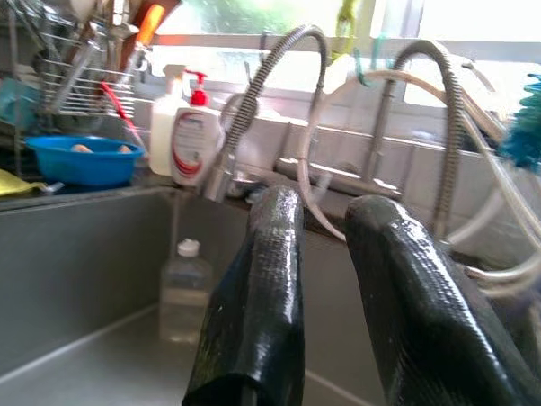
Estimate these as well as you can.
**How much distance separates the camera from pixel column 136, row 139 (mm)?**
About 733 millimeters from the camera.

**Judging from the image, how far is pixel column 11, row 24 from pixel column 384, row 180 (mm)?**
Roughly 643 millimeters.

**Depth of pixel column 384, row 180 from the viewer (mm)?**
Looks like 483 millimeters.

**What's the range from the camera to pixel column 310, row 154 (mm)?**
Roughly 527 millimeters from the viewpoint.

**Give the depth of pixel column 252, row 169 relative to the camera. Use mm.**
The camera is 634 millimeters from pixel column 252, row 169.

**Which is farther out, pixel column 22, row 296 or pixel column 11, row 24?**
Pixel column 11, row 24 is more distant.

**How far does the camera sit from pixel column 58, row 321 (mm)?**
Estimated at 510 millimeters.

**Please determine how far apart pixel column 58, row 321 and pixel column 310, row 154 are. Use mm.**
That's roughly 435 millimeters.

